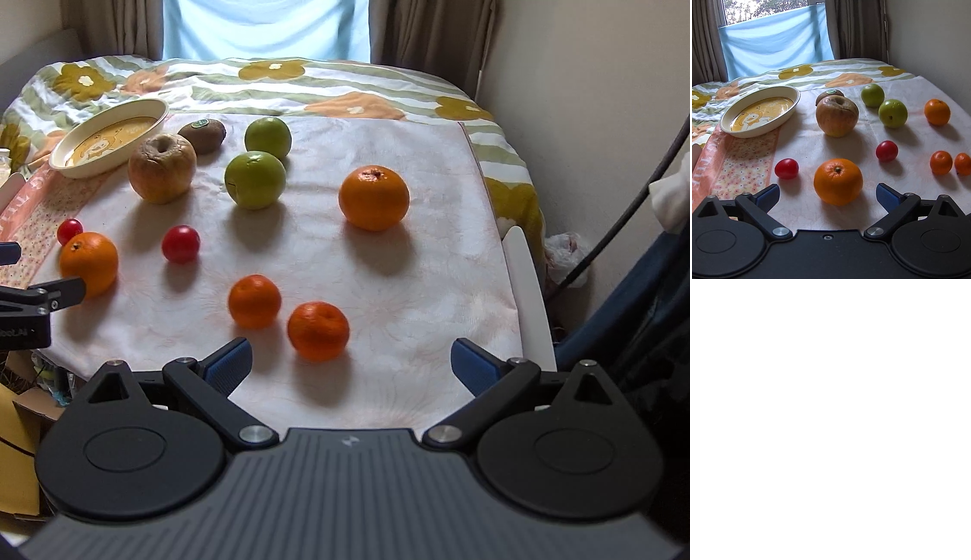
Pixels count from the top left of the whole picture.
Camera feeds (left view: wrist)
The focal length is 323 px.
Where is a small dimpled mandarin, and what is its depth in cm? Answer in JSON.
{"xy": [319, 329], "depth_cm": 18.5}
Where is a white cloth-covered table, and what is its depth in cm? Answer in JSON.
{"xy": [388, 267], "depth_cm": 25.6}
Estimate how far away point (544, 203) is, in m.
0.85
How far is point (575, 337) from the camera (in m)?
0.33
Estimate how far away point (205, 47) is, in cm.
129.5
